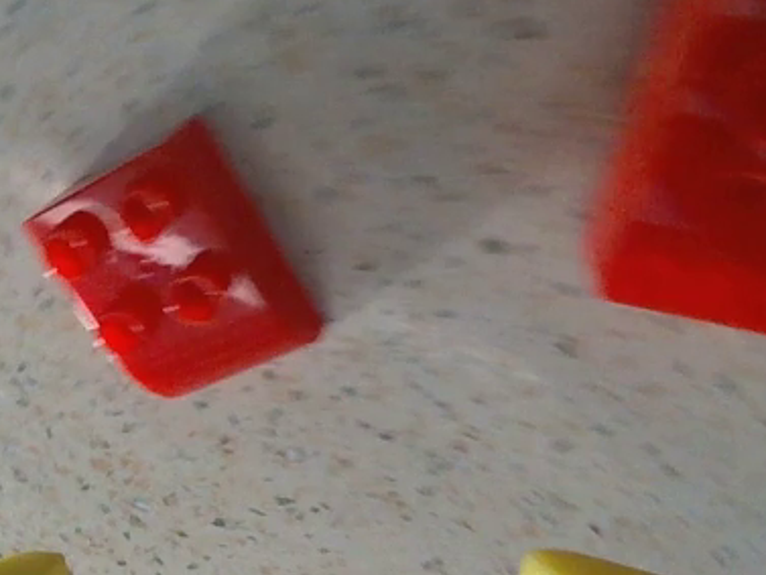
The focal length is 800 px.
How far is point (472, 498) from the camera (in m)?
0.166
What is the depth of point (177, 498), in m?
0.183
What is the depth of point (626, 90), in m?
0.124
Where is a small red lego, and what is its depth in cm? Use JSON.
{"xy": [171, 287], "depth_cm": 13.1}
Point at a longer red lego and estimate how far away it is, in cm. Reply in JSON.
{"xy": [764, 74], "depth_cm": 9.9}
